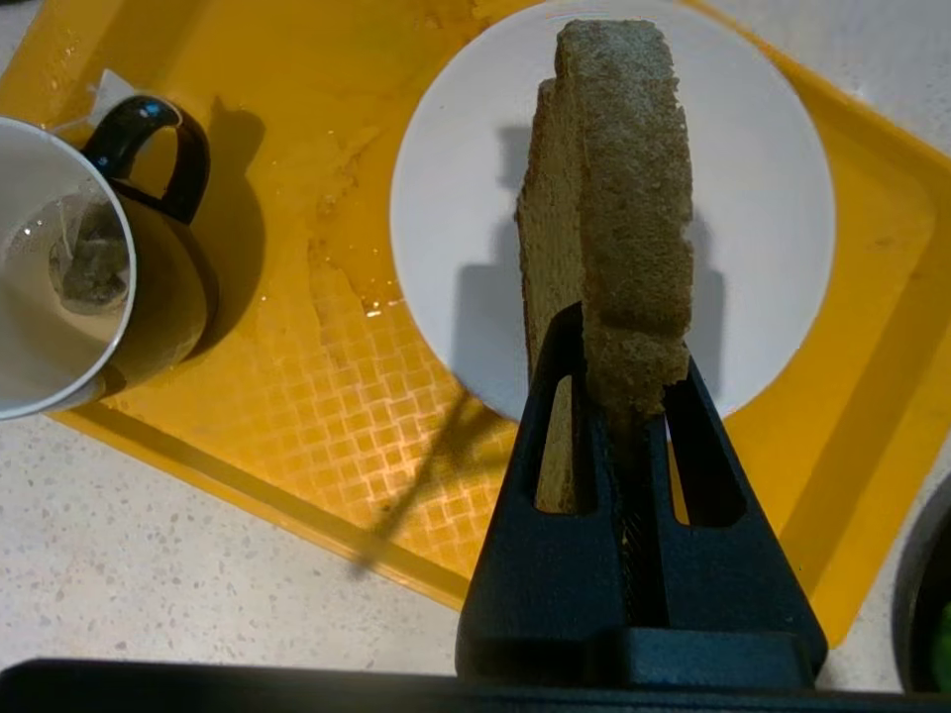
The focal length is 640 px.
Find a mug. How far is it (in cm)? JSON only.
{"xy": [12, 267], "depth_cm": 24.1}
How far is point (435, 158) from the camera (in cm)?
27.7
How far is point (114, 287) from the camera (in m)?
0.247
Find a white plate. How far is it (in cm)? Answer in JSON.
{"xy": [764, 199], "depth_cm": 29.3}
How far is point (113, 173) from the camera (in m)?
0.205
